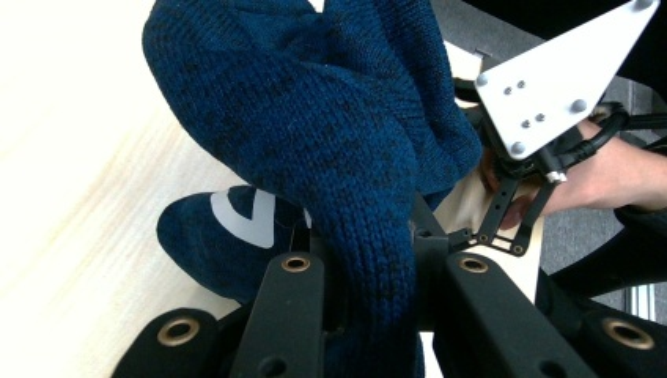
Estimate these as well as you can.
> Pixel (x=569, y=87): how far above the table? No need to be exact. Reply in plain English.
Relative to the table, the height of pixel (x=569, y=87) is 5 inches.
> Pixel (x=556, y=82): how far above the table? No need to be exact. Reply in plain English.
Relative to the table, the height of pixel (x=556, y=82) is 5 inches.
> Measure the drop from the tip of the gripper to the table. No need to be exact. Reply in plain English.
The tool tip's height over the table is 6 inches.
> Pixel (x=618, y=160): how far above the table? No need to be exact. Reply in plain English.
Measured up from the table, pixel (x=618, y=160) is at 3 inches.
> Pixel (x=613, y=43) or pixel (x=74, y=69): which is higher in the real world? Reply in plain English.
Of pixel (x=613, y=43) and pixel (x=74, y=69), pixel (x=613, y=43) is higher.
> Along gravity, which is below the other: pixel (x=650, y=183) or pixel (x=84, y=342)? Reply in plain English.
Of pixel (x=650, y=183) and pixel (x=84, y=342), pixel (x=84, y=342) is lower.
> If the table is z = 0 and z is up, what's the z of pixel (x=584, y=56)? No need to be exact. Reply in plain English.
Relative to the table, the height of pixel (x=584, y=56) is 6 inches.
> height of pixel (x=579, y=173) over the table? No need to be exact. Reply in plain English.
Relative to the table, the height of pixel (x=579, y=173) is 3 inches.
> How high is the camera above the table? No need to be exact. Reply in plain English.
The camera is 10 inches above the table.
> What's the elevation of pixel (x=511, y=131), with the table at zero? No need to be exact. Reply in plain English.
Pixel (x=511, y=131) is 4 inches above the table.
